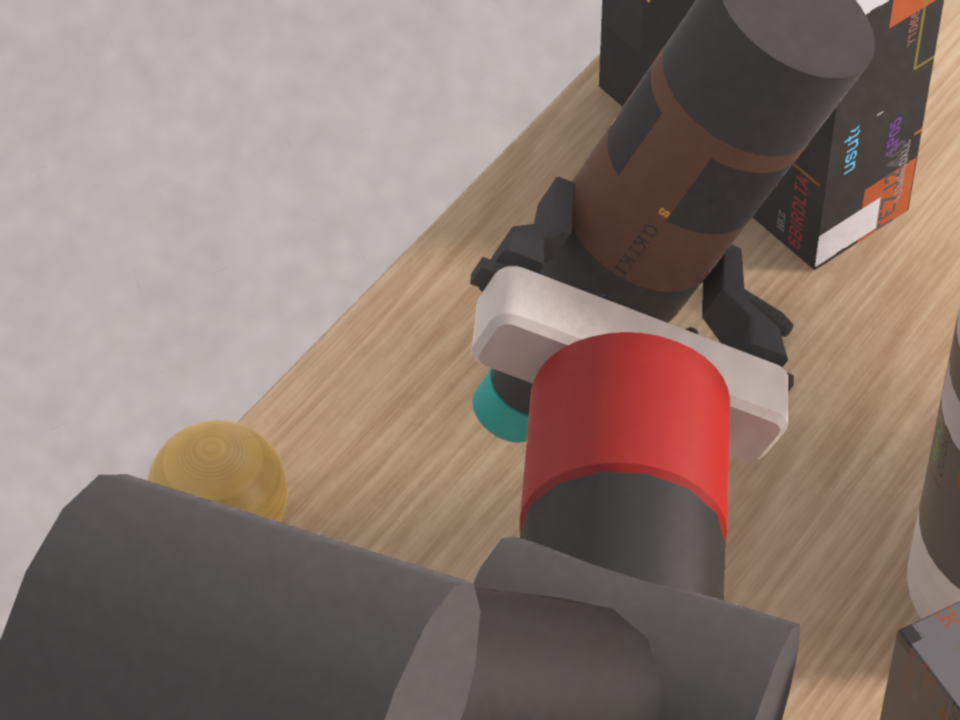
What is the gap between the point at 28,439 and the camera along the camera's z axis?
82.73 inches

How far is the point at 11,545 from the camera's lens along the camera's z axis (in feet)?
6.68

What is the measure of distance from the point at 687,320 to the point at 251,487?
0.735ft

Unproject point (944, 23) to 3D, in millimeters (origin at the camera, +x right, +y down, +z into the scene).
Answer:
(222, -161, 1293)

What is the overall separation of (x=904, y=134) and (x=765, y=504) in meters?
0.18

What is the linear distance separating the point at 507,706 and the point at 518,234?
0.26m

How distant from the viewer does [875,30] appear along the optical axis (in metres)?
1.09

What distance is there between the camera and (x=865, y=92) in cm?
112.2

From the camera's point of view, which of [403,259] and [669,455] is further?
[403,259]

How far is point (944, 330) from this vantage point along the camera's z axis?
1.17 metres

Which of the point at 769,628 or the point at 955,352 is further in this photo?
the point at 955,352

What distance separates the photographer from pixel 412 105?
232.9 centimetres

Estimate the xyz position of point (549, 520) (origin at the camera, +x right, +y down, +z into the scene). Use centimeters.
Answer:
(2.2, 5.1, 86.3)

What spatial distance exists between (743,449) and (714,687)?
166mm

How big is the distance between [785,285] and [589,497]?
13.89 inches

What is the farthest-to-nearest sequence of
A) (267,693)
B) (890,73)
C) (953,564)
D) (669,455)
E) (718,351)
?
(890,73), (953,564), (718,351), (669,455), (267,693)

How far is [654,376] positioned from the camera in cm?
89.1

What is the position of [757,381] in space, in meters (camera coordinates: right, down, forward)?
(0.096, 0.007, 0.941)

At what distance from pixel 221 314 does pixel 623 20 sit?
100.7 cm

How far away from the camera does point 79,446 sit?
209.7cm

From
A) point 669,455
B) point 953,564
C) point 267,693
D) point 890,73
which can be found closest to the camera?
point 267,693

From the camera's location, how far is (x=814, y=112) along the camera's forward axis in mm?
906

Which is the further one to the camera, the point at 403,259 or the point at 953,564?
the point at 403,259
